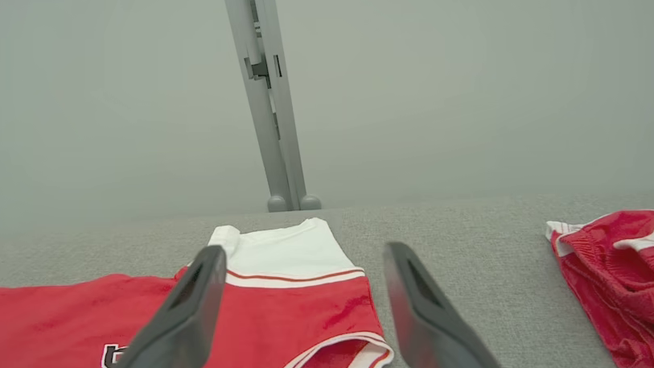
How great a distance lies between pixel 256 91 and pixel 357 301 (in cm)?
51.4

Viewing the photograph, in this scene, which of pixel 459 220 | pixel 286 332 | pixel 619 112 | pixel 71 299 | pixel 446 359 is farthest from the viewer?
pixel 619 112

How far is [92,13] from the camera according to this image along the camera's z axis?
67.4cm

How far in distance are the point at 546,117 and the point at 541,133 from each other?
0.027 metres

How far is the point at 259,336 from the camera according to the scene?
27.0cm

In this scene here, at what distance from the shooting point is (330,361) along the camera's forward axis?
9.82 inches

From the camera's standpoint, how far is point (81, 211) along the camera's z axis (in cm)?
85.7

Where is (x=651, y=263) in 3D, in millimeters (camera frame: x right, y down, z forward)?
(201, 50, 255)

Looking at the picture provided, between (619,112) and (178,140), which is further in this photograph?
(178,140)

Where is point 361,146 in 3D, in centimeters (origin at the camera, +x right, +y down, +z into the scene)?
(6.1, -6.5, 72.5)

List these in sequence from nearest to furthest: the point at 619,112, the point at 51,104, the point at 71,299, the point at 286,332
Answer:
the point at 286,332
the point at 71,299
the point at 619,112
the point at 51,104

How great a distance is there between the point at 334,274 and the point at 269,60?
465mm

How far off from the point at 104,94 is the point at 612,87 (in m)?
0.862

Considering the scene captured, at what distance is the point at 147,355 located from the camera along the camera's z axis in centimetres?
6.9

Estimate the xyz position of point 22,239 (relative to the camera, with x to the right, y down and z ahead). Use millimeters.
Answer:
(-416, 74, 496)

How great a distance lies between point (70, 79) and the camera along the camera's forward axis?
726mm

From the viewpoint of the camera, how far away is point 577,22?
61.6 centimetres

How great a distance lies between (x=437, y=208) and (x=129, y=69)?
1.965ft

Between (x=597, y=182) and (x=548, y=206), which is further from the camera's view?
(x=597, y=182)

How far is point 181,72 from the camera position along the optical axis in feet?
2.321

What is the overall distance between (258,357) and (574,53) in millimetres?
638

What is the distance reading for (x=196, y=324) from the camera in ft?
0.265

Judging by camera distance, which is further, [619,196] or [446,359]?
[619,196]
